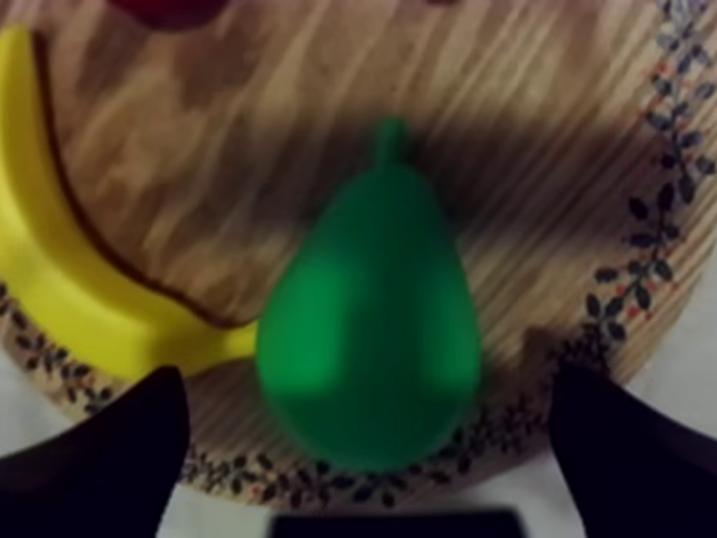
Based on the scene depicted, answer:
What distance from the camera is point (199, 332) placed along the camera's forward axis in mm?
188

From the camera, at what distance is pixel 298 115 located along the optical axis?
7.04 inches

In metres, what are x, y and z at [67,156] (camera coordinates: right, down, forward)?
(-0.115, -0.045, 0.195)

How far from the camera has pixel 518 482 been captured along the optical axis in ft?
0.681

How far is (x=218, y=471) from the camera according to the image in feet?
0.712

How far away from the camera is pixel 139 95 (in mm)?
185

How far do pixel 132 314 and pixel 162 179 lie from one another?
0.050 meters

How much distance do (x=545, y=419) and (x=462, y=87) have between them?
0.117 m

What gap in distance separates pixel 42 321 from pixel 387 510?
151 millimetres

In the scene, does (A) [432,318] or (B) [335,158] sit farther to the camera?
(B) [335,158]

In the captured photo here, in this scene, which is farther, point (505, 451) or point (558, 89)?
point (505, 451)

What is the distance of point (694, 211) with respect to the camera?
156 millimetres

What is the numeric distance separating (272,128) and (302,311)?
2.89 inches

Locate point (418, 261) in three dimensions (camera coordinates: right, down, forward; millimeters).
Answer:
(15, -2, 136)

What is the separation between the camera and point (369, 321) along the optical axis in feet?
0.436

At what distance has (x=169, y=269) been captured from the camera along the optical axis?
0.201 meters

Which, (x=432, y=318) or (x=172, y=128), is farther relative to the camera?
(x=172, y=128)

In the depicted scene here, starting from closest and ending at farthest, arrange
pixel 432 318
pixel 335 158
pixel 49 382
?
pixel 432 318 → pixel 335 158 → pixel 49 382

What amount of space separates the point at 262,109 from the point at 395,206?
2.72 inches

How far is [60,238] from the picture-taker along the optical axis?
17.7 centimetres

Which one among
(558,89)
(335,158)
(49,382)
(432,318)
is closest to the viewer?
(432,318)

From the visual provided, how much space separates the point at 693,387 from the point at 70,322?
0.234 metres

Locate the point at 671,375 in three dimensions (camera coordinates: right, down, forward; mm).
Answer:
(120, 41, 185)
